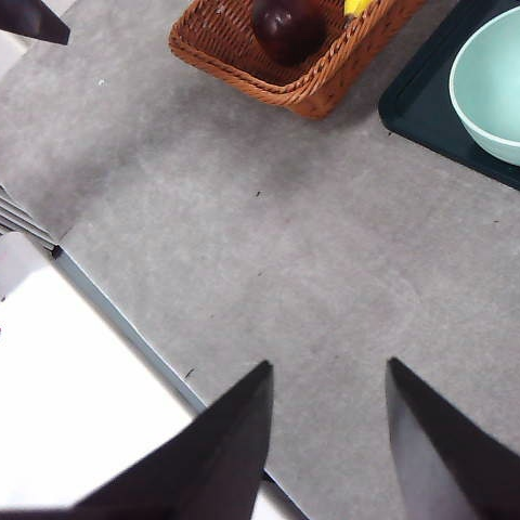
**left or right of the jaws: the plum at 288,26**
Left

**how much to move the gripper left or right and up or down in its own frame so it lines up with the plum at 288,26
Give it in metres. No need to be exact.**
0.03 m to the left, 0.11 m up

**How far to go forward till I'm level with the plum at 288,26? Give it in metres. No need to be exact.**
0.37 m

